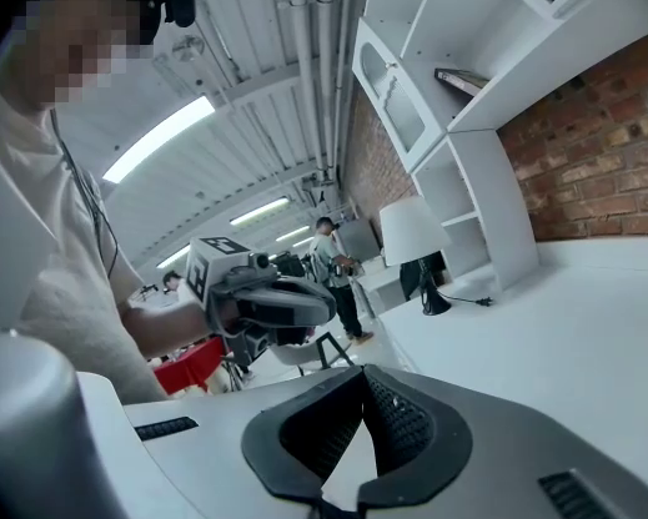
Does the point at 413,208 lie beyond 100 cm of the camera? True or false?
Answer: False.
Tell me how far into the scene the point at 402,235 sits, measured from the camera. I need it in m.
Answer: 0.478
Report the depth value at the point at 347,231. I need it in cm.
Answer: 278.7
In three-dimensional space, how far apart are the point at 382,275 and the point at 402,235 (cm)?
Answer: 128.9
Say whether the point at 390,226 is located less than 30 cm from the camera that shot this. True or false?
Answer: False.
